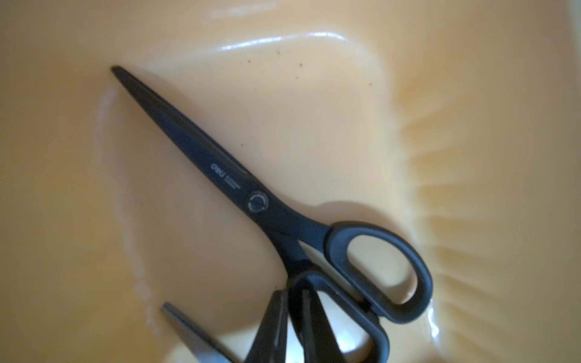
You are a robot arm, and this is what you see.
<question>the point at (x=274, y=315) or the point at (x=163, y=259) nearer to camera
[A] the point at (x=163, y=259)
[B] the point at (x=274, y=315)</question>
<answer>B</answer>
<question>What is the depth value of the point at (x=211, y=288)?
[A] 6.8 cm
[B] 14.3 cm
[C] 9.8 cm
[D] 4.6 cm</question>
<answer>C</answer>
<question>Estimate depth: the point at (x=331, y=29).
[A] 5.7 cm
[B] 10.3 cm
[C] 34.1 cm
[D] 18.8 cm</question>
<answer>B</answer>
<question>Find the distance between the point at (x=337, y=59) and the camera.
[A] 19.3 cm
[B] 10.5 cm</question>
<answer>B</answer>
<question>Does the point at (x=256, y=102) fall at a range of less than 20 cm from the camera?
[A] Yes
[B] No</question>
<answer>A</answer>
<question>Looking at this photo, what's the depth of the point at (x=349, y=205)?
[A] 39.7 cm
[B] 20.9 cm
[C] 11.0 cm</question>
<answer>C</answer>
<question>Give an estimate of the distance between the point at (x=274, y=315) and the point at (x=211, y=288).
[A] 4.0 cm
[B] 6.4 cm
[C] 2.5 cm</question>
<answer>A</answer>
